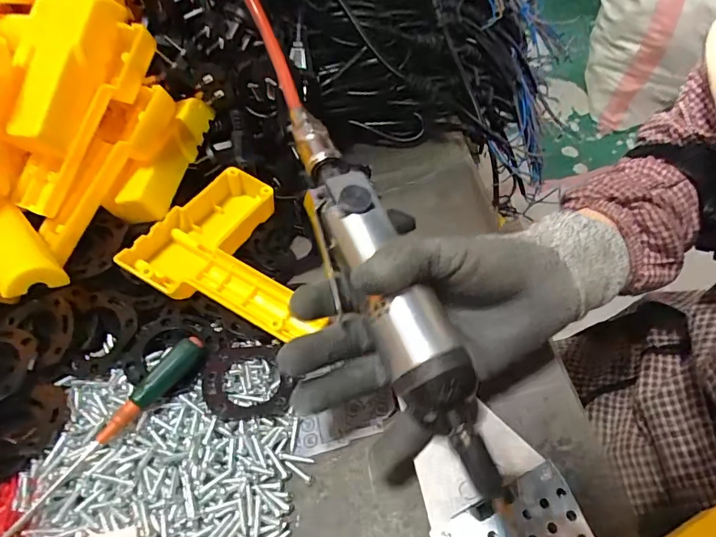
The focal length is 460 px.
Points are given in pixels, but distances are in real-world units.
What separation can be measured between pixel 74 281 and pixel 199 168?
135 millimetres

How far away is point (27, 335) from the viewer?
1.060 ft

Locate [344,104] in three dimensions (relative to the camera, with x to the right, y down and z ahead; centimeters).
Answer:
(-1.1, -14.6, 42.6)

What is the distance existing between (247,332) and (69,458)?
12.1 centimetres

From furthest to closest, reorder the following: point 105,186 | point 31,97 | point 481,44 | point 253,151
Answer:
1. point 481,44
2. point 253,151
3. point 105,186
4. point 31,97

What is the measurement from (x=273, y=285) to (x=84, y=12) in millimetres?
218

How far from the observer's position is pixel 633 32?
4.244 ft

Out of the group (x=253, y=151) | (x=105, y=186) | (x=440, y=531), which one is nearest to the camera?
(x=440, y=531)

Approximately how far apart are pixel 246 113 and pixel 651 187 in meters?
0.316

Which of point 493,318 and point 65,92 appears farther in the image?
point 65,92

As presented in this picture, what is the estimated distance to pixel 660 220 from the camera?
0.872 feet

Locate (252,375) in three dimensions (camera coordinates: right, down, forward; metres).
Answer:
(-0.070, 0.072, 0.312)

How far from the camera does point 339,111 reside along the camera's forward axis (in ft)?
1.410

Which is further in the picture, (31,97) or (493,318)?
(31,97)

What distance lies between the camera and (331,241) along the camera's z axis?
0.265 meters

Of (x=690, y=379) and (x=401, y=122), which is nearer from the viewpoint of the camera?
(x=690, y=379)

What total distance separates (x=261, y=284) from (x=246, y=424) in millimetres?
97

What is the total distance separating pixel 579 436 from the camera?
0.252 metres

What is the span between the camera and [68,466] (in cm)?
27.2

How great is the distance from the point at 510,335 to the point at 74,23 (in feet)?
1.137

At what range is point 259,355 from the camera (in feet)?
1.042

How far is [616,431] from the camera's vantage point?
404 mm

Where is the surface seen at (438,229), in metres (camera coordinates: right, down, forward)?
(0.068, -0.032, 0.384)
